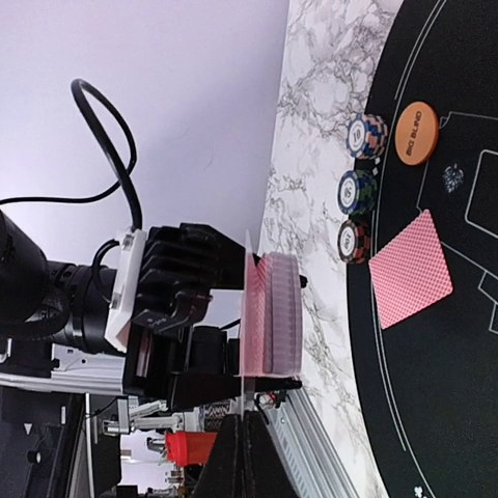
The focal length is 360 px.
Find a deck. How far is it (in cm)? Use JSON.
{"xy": [274, 315], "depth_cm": 17.0}
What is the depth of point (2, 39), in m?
0.506
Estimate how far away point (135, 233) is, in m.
0.141
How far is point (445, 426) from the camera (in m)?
0.186
